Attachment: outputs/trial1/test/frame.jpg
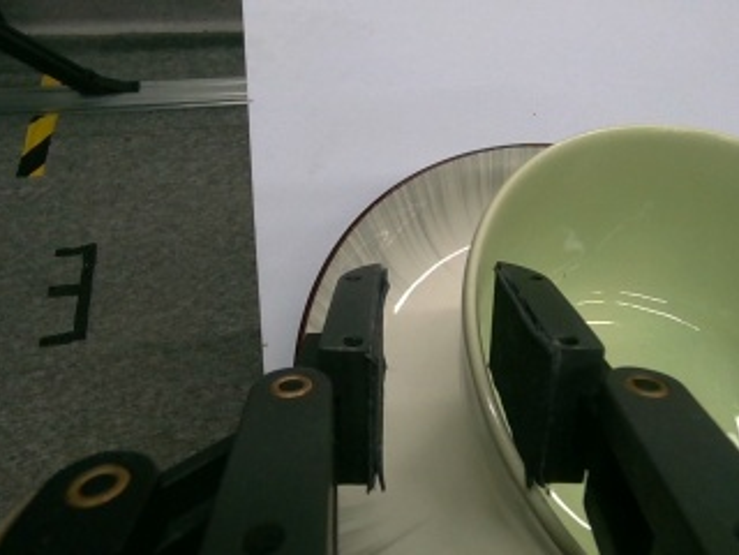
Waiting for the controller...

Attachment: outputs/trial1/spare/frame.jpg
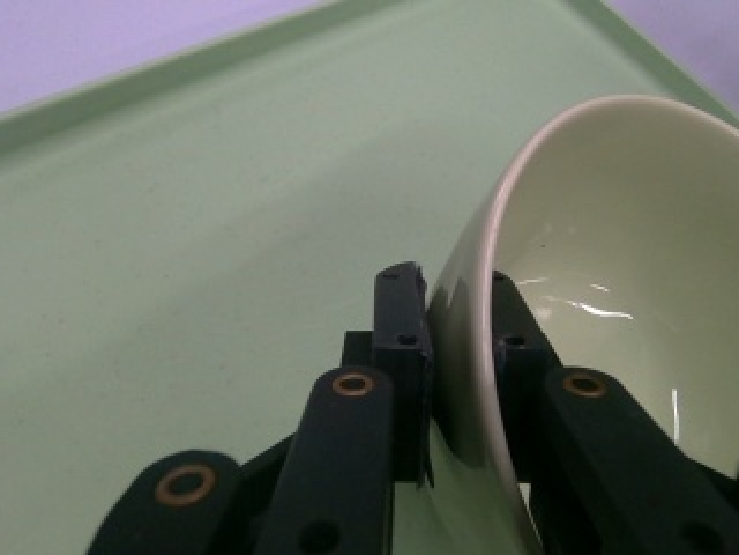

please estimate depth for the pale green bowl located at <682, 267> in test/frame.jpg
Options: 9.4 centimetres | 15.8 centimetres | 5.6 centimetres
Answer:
15.8 centimetres
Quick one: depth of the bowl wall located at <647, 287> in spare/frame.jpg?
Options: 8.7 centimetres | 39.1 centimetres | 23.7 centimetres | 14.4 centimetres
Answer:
14.4 centimetres
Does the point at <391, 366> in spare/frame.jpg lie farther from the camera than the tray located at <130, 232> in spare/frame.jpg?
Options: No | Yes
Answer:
No
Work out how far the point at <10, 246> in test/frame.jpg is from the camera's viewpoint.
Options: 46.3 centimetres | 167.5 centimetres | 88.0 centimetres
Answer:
88.0 centimetres
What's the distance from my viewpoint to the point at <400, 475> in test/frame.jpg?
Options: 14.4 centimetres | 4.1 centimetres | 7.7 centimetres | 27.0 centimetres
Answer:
14.4 centimetres
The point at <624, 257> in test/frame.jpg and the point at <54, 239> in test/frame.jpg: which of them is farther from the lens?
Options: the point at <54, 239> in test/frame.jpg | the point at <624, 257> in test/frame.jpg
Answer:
the point at <54, 239> in test/frame.jpg
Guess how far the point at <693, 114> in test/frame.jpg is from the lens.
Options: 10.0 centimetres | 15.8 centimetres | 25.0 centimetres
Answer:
25.0 centimetres
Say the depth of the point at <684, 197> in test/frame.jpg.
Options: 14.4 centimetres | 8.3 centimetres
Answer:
14.4 centimetres
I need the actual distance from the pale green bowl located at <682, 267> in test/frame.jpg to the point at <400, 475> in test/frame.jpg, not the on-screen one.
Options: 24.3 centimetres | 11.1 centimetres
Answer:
11.1 centimetres
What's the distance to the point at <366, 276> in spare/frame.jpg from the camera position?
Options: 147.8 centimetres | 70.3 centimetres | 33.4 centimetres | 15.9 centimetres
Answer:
15.9 centimetres
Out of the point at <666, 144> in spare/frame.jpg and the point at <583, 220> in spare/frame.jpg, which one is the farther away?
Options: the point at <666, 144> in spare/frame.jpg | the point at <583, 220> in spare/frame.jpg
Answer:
the point at <583, 220> in spare/frame.jpg
